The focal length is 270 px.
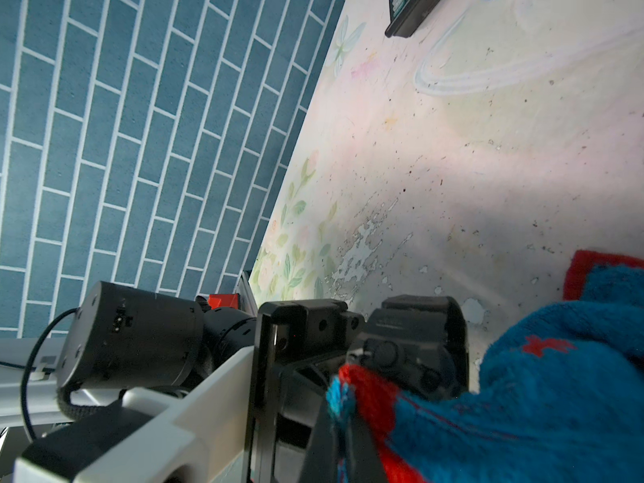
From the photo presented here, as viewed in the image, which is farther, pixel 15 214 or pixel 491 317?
pixel 15 214

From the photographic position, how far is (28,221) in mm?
497

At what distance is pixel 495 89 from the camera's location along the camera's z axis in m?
0.221

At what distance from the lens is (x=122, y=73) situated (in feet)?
1.581

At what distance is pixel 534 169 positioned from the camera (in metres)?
0.183

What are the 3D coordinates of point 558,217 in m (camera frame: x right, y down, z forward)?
(0.150, -0.014, 0.165)

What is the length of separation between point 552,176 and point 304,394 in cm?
19.8

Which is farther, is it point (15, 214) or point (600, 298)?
point (15, 214)

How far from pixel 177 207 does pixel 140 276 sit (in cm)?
16.5

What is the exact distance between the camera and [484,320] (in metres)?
0.188

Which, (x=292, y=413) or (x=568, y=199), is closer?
(x=292, y=413)

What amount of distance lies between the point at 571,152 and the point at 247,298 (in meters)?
0.599

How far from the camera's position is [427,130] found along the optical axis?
27.5 cm

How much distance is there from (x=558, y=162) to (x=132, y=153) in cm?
62.2

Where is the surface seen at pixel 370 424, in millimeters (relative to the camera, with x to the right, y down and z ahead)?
(14, 48, 75)

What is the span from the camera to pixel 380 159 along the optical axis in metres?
0.329

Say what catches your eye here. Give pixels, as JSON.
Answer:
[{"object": "watch", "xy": [413, 331]}]

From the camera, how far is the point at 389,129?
1.071 ft
